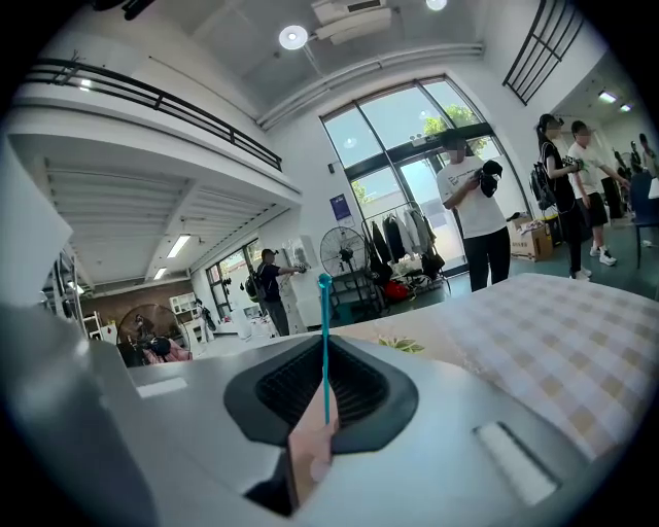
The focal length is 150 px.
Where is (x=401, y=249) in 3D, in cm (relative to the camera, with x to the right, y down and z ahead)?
(111.1, -16.0, 230.8)

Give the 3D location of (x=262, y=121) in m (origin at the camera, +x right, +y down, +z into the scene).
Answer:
(-1.594, -3.224, 2.730)

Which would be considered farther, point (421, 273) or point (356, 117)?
point (356, 117)

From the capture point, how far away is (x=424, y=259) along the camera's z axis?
254.1 centimetres

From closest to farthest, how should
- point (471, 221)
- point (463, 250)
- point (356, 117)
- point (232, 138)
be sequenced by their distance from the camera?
point (471, 221), point (232, 138), point (463, 250), point (356, 117)

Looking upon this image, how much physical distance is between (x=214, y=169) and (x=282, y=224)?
1935mm

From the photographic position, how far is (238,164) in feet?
5.430

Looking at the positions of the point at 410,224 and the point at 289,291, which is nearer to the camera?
the point at 410,224

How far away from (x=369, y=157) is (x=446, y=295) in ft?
9.249

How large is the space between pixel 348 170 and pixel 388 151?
0.887 metres

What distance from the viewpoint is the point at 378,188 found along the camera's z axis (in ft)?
9.106

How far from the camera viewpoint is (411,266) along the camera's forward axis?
2614mm

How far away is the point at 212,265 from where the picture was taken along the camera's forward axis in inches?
173.32

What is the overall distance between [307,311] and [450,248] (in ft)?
9.474

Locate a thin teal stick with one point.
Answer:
[325,350]

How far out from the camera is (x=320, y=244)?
291.2 cm

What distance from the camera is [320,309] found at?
2565 millimetres

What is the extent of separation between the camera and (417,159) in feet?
8.008
